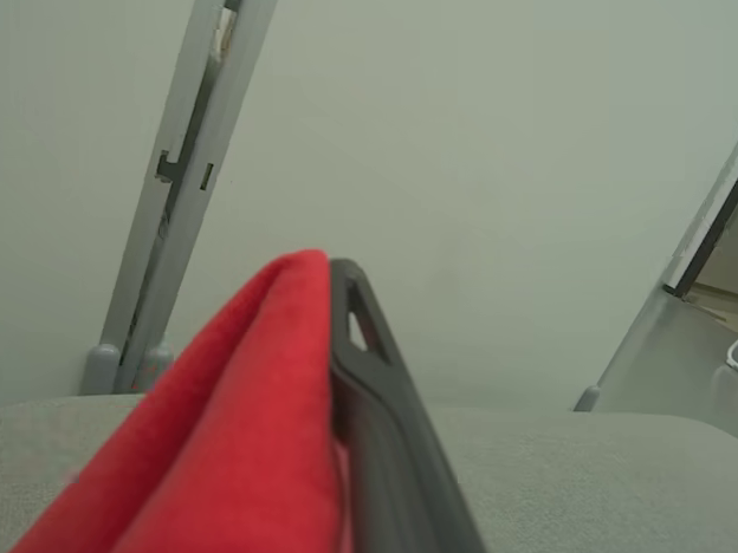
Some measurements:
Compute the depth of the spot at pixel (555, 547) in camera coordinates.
~0.499 meters
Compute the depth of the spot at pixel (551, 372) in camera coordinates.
~1.231 meters
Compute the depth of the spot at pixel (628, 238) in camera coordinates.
~1.136 meters
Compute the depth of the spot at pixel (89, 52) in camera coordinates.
~0.560 meters
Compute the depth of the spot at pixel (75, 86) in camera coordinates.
~0.570 meters
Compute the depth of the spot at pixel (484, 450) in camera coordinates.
~0.602 meters
